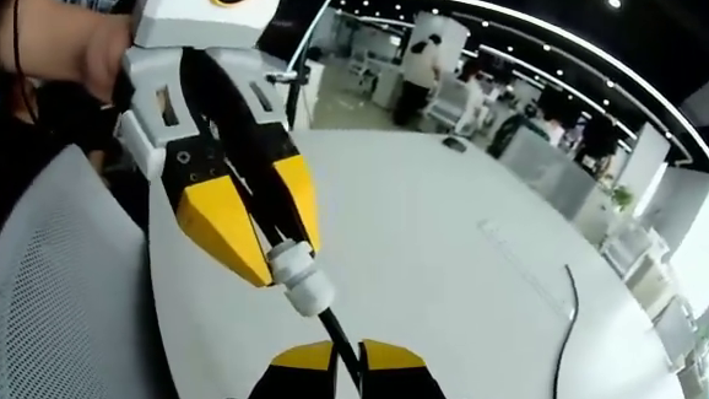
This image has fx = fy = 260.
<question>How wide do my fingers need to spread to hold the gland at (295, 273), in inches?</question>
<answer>Approximately 0.7 in</answer>
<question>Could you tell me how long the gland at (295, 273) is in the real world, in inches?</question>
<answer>Approximately 1.3 in</answer>
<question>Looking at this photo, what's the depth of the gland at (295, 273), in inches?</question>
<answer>Approximately 4.0 in</answer>
